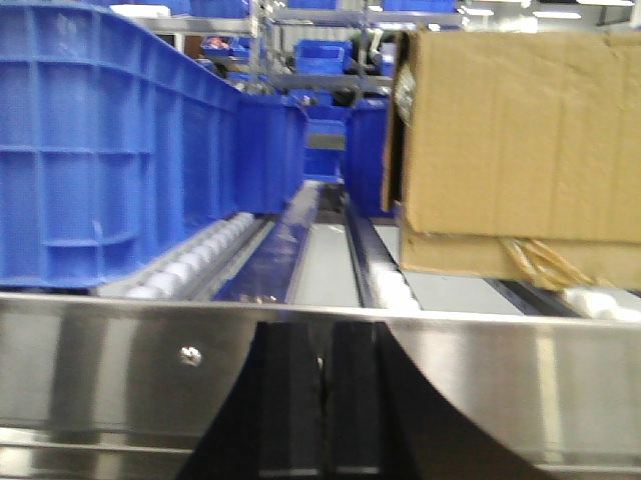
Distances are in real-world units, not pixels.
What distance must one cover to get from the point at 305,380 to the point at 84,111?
250 millimetres

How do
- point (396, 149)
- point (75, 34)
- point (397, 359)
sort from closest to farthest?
point (397, 359), point (75, 34), point (396, 149)

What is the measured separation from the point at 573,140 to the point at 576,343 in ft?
0.643

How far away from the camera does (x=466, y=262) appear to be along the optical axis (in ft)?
1.326

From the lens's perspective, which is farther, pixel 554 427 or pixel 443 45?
pixel 443 45

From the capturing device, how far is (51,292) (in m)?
0.295

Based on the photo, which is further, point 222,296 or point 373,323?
point 222,296

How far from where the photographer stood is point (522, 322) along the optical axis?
0.763 feet

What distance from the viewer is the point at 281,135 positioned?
2.323ft

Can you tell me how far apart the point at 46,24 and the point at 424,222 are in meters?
0.281

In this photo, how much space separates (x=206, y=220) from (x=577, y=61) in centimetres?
37.1

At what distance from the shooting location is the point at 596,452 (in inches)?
9.48

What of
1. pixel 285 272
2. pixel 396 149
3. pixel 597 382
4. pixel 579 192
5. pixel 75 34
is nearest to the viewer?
pixel 597 382

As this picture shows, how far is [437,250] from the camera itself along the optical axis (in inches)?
15.96

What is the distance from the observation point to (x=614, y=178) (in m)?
0.374

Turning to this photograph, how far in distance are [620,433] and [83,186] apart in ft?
1.013

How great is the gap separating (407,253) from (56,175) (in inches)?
10.21

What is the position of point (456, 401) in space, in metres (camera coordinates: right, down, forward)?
(0.060, 0.084, 0.235)

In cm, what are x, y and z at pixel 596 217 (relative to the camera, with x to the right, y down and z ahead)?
(20.1, -0.4, 37.9)

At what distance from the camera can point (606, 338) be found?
23.3cm

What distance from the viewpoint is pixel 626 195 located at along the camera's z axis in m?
0.375

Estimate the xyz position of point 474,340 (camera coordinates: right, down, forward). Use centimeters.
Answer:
(6.7, 5.4, 23.1)

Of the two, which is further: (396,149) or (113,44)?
(396,149)
